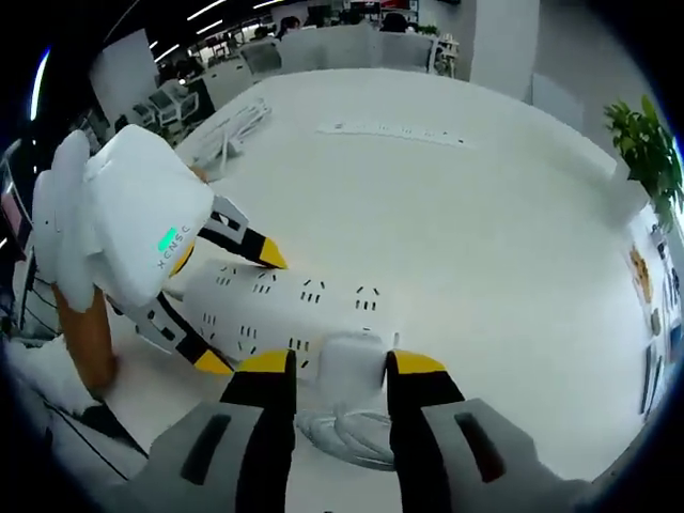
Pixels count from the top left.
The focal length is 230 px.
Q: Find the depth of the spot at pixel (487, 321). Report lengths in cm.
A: The depth is 17.4 centimeters.
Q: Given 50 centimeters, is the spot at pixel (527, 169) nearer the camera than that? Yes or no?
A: Yes
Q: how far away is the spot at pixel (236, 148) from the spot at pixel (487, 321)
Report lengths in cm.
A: Roughly 45.7 centimeters in a straight line.
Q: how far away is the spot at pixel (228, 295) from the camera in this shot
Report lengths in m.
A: I'd say 0.182 meters.
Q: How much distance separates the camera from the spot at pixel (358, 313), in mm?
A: It's roughly 166 millimeters from the lens.
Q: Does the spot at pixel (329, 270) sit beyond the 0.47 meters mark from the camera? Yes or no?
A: No
